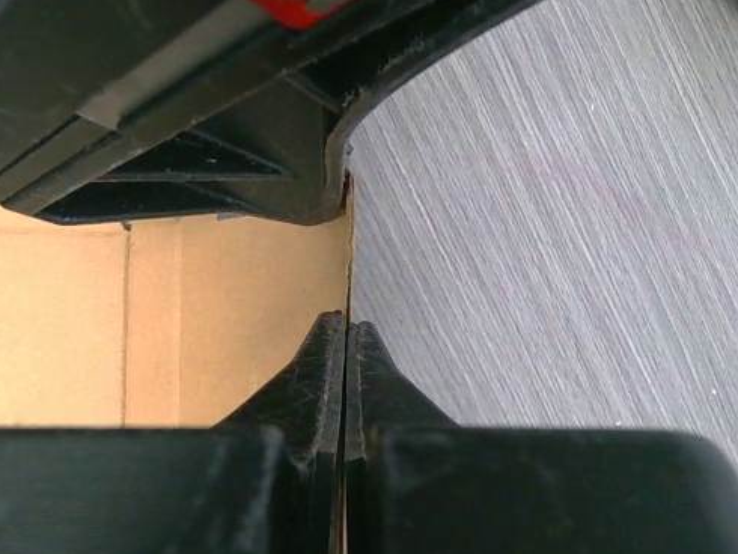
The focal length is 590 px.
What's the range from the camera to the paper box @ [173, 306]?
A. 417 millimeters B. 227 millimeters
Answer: B.
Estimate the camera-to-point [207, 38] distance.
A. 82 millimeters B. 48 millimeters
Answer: B.
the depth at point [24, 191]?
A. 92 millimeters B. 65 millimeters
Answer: A.
